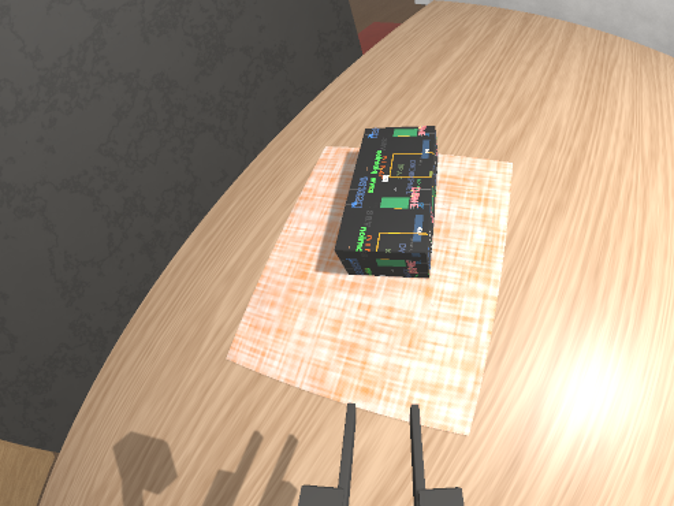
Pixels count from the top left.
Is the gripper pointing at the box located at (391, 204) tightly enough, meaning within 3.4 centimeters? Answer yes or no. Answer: Yes
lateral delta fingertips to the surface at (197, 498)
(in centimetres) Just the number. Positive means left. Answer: +17.5
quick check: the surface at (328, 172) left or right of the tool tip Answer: left
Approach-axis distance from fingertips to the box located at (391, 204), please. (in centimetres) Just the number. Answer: 20.7
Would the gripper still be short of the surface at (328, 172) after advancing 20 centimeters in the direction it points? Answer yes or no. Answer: Yes
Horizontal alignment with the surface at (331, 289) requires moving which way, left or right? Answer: left
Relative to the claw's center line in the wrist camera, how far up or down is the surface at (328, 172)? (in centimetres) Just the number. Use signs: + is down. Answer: -1.9
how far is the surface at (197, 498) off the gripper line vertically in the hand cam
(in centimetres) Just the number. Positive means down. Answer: +20.6
